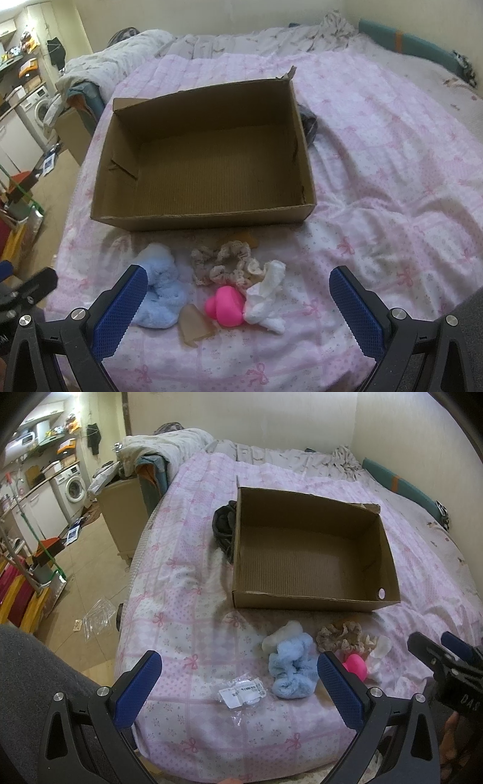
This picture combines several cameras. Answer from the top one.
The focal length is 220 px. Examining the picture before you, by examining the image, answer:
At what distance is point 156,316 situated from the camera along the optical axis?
8.11 inches

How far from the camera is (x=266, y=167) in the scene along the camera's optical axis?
13.30 inches

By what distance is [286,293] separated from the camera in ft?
0.742

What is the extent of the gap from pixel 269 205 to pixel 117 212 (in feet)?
0.760

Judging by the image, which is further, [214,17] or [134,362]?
[214,17]

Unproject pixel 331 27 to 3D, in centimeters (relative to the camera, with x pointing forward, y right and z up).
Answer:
(111.1, 63.3, 120.4)

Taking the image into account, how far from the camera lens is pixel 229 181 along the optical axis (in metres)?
0.338

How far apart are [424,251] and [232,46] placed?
1123 mm

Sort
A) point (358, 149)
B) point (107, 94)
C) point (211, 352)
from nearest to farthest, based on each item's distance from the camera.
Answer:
point (211, 352)
point (358, 149)
point (107, 94)

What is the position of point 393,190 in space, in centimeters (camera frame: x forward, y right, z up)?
(29.0, 24.3, 1.2)

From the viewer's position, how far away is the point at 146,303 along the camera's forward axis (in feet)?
0.712

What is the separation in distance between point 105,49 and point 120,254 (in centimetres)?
125.9

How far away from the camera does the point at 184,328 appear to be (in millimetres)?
204

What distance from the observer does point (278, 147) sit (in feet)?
1.139

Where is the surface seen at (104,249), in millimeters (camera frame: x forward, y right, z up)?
(293, -218, -83)

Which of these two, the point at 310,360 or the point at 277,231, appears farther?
the point at 277,231

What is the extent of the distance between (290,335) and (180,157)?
317 millimetres

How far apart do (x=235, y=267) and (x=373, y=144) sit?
333mm

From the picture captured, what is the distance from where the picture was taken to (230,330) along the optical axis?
0.204 meters

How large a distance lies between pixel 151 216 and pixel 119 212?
0.118 metres

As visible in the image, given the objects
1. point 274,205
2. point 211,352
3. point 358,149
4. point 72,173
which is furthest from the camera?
point 72,173

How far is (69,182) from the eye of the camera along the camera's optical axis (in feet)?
4.443

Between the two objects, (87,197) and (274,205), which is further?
(87,197)
